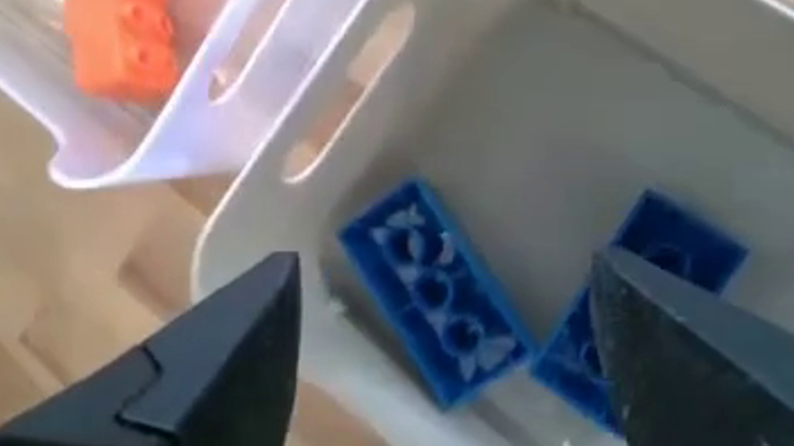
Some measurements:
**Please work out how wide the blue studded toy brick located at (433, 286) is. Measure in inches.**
1.4 inches

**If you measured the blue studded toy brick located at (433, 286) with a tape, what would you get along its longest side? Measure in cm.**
6.3 centimeters

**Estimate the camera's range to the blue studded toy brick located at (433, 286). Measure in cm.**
22.8 centimeters

